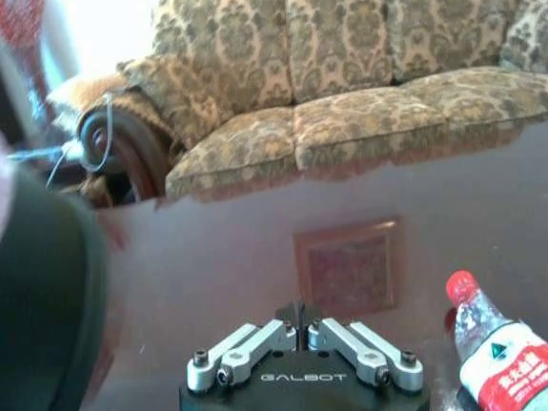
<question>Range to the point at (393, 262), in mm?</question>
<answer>~473 millimetres</answer>
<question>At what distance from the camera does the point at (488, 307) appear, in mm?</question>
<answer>~325 millimetres</answer>
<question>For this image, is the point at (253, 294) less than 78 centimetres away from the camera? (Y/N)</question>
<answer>Y</answer>
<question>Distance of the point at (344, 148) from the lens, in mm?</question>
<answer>~1128 millimetres</answer>
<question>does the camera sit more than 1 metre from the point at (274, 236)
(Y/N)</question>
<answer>N</answer>
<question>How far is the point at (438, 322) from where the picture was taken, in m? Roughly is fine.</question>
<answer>~0.37 metres</answer>
